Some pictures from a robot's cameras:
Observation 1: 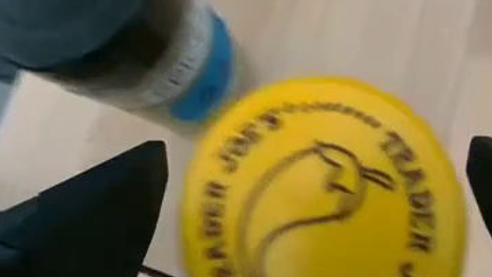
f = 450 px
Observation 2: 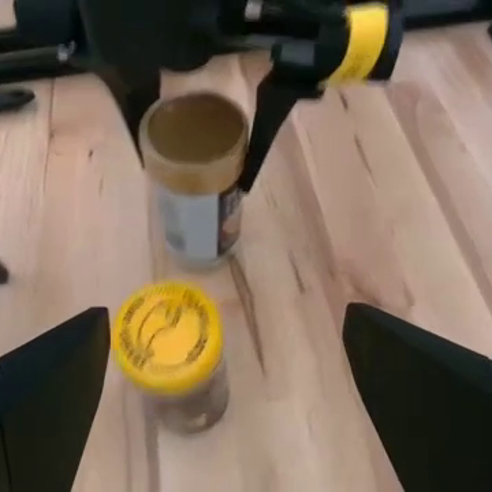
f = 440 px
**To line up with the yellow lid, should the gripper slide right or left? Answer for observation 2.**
Left

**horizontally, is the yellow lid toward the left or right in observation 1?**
Right

